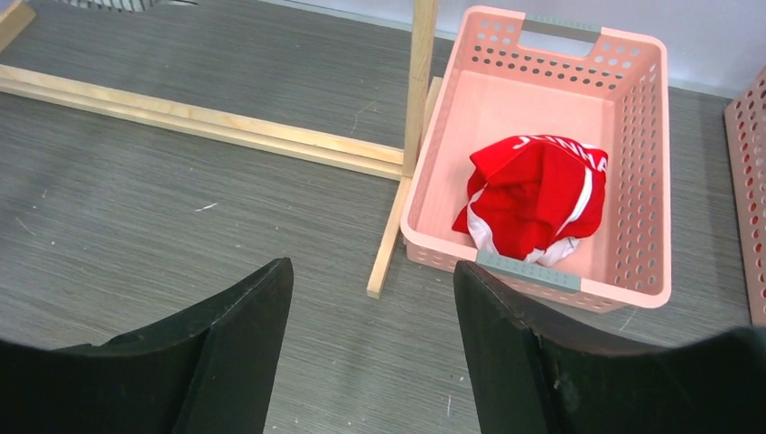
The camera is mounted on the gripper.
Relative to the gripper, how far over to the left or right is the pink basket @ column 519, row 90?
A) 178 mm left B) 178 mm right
B
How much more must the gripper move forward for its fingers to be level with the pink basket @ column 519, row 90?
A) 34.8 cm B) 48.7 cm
A
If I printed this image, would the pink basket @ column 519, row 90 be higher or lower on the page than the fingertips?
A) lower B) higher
B
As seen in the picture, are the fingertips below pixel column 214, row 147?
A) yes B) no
A
